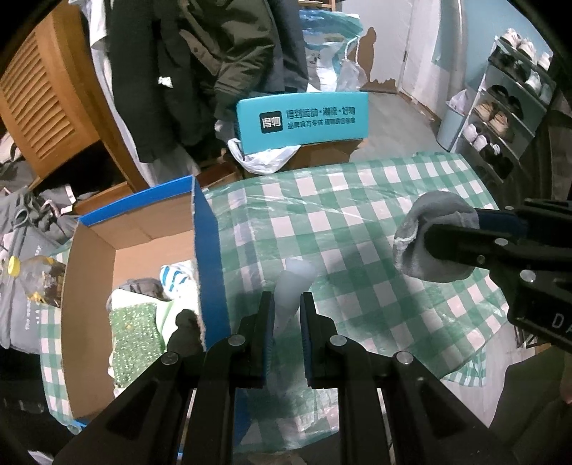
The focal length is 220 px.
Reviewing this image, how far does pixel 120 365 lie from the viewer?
0.175 metres

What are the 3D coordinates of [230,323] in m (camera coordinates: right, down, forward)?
(-0.070, 0.107, 0.263)

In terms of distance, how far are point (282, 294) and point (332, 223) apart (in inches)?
9.32

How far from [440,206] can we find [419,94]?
188.1 cm

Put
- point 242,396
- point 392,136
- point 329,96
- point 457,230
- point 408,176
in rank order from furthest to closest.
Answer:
point 392,136 → point 329,96 → point 408,176 → point 242,396 → point 457,230

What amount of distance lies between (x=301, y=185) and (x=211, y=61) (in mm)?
411

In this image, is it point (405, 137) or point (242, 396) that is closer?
point (242, 396)

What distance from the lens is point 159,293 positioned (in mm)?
271

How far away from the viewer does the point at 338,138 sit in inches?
20.26

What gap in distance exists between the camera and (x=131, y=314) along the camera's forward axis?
0.209 metres

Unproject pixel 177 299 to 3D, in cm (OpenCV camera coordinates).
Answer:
(-13.1, 7.1, 23.9)

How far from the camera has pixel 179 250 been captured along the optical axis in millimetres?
321

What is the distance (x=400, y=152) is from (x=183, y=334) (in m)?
1.207

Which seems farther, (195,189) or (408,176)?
(408,176)

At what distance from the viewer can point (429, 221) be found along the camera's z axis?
0.101 metres

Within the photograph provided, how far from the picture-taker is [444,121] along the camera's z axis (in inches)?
36.08

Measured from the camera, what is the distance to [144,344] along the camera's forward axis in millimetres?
197

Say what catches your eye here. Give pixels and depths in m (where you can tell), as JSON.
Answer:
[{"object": "blue cardboard box", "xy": [209, 250]}, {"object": "pale white sock", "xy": [291, 289], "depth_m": 0.125}]
